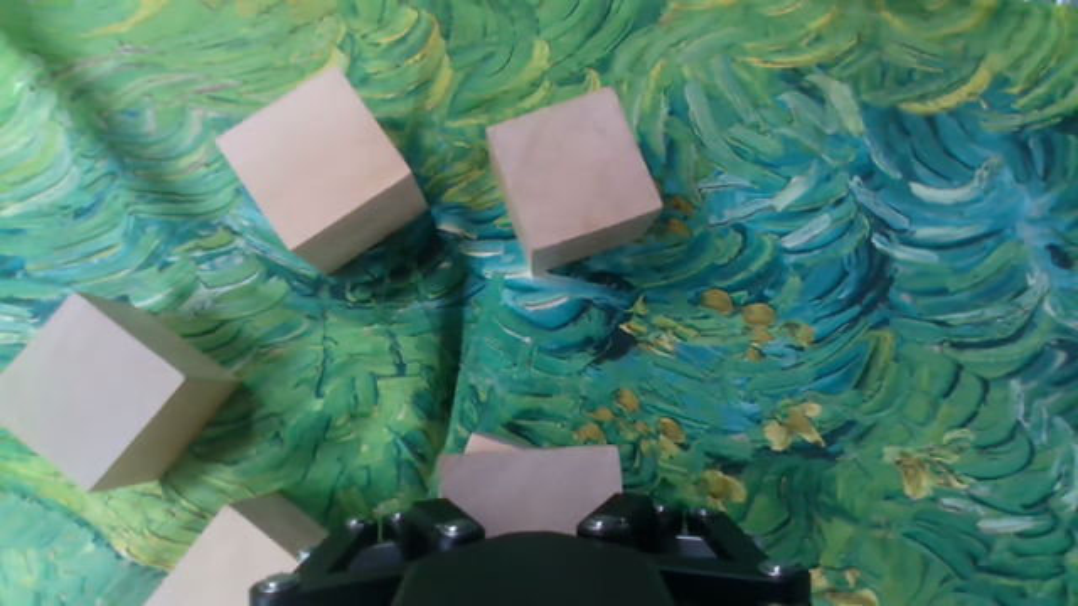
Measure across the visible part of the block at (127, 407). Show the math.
Physical span ≈ 7.9 cm
Opposite edges: (37, 335), (183, 452)
Apparent span = √((183 − 37)² + (452 − 335)²) = 187 px
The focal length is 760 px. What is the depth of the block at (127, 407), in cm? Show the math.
Depth = focal length × physical span / apparent span = 760 × 7.9 / 187 = 32.1 cm
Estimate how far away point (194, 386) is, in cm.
31.6
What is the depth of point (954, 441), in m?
0.36
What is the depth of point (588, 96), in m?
0.32
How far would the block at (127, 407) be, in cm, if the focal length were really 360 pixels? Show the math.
Depth = focal length × physical span / apparent span = 360 × 7.9 / 187 = 15.2 cm
